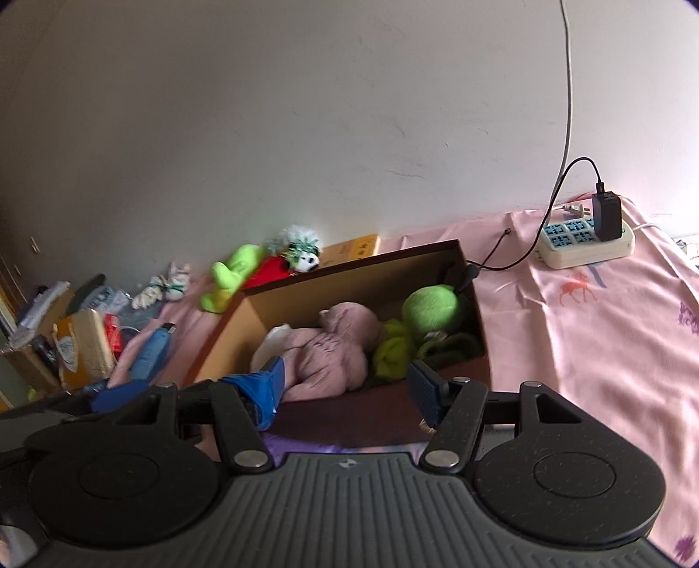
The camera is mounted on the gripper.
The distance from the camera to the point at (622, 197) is 48.1 cm.
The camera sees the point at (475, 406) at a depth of 7.7 cm.
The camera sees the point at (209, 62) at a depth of 52.6 cm.
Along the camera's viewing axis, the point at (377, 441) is 28.1 cm out.
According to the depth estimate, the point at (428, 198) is 63.3 cm from the camera.
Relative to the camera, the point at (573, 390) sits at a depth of 25.6 cm.
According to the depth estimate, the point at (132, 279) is 95.1 cm from the camera.
